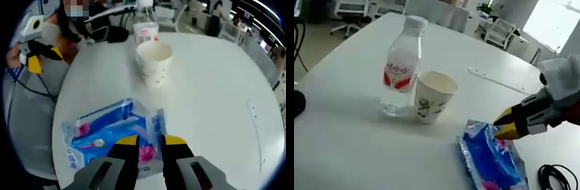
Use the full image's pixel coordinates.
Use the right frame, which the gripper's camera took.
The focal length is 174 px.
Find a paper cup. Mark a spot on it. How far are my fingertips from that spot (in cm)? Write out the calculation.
Where the fingertips would meet: at (450, 185), depth ≈ 12.4 cm
Paper cup: at (432, 95), depth ≈ 27.7 cm
Ahead = object depth - fingertip depth = 27.7 - 12.4 = 15.3 cm
Right of the fingertips ≈ -3.2 cm
Down from the fingertips ≈ -8.8 cm
Total distance = √(ahead² + right² + down²) = √(15.3² + (-3.2)² + (-8.8)²) = 17.9 cm
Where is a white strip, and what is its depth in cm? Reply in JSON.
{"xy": [498, 78], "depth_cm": 65.4}
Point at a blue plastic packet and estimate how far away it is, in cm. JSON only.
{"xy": [491, 164], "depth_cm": 26.7}
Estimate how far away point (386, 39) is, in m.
0.545
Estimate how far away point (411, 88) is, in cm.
27.5
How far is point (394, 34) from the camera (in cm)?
60.5
